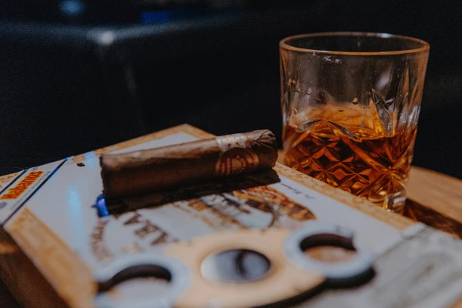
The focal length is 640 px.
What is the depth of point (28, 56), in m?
0.43
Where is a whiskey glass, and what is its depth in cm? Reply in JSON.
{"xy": [352, 110], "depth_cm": 36.1}
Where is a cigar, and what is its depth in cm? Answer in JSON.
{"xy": [187, 163], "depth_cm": 29.8}
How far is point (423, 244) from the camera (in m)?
0.26
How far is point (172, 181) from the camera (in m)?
0.30
